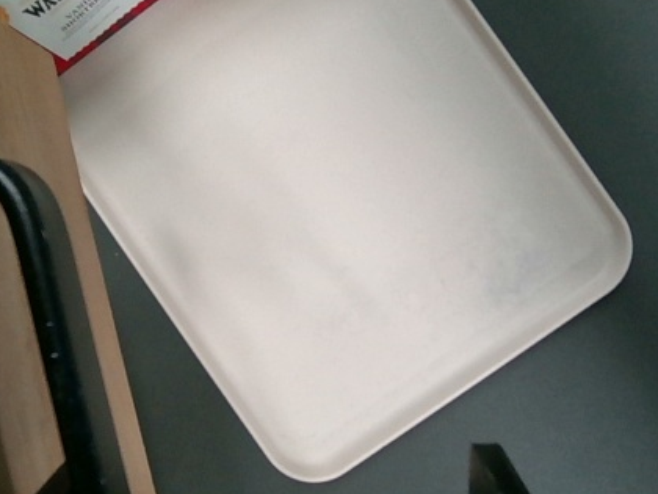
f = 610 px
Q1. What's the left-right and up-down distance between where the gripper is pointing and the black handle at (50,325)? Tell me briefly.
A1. Approximately 4.5 cm to the left and 4.2 cm up.

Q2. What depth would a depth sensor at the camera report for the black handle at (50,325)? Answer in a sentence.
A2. It's about 12.1 cm away.

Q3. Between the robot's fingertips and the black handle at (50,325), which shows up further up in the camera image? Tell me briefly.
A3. The black handle at (50,325) is further up in the camera image.

